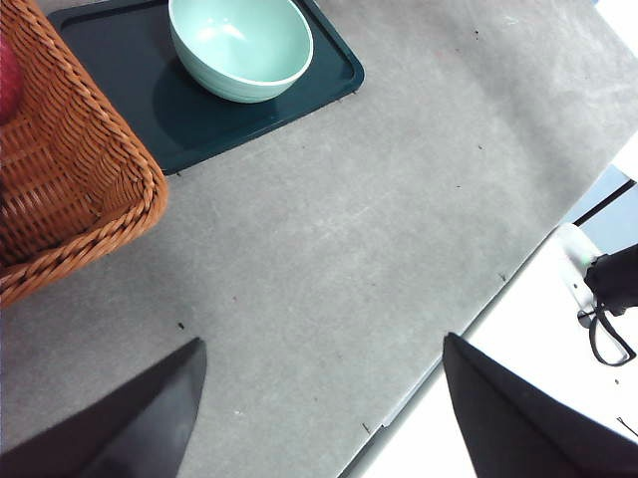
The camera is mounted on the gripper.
(1) With the gripper not moving, is it right or left that the dark tray near (118,37) must go in the image to align with it?
A: left B: right
Solution: B
(2) If the gripper moves right, does it get farther from the wicker basket near (83,184)?
A: Yes B: No
Solution: A
(3) Is the straight-line distance between the gripper's fingertips and the bowl near (244,49) at most 17 cm?
A: No B: Yes
Solution: A
(4) Vertically in the image, from the wicker basket near (83,184) to the bowl near (244,49): up or down?
A: down B: up
Solution: B
(5) Which way in the image, up or down, should the robot move the wicker basket near (83,184) to put it at the dark tray near (118,37)?
A: down B: up
Solution: B
